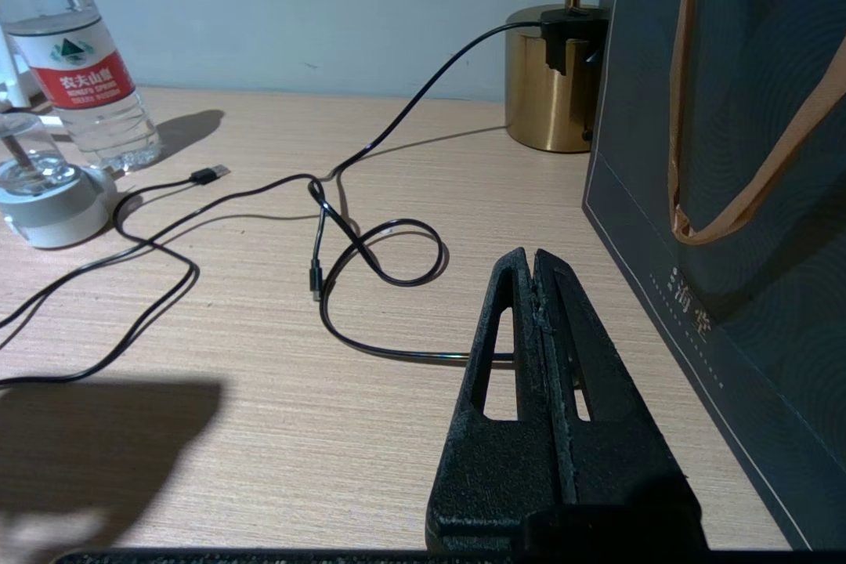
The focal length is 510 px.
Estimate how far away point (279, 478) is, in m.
0.239
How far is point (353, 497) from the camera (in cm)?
23.1
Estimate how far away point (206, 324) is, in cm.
31.4
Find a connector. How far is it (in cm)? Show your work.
Location: (206, 175)
Edge pixels: (190, 181), (227, 168)
Size in the image = sqrt((227 - 190)**2 + (181 - 168)**2) = 39 px
Real size ~ 3.2 cm
Distance = focal length * real size / size in the image = 510 * 3.2 / 39 = 41.8 cm
